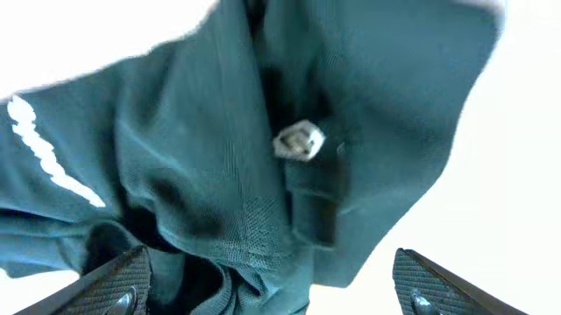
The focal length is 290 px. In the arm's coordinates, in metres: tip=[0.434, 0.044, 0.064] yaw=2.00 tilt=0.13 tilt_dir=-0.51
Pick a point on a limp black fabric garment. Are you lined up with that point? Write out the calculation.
Limp black fabric garment: at (264, 236)
Going straight down, the gripper lands at: (282, 224)
Gap right in the image: about -0.007 m
Gap up in the image: about -0.006 m
Image right, in the arm's axes = (cos(yaw), sin(yaw)) = (cos(2.00), sin(2.00)) = (-0.416, 0.909)
Image up, in the arm's axes = (-sin(yaw), cos(yaw)) = (-0.909, -0.416)
Move = gap right * image right + gap up * image up = -0.007 * (-0.416, 0.909) + (-0.006) * (-0.909, -0.416) = (0.008, -0.004) m
Target = tip + move = (0.434, 0.044) + (0.008, -0.004) = (0.442, 0.040) m
Distance to move = sqrt(0.008^2 + (-0.004)^2) = 0.009 m
Lined up (within 0.02 m)? 0.009 < 0.02, so yes
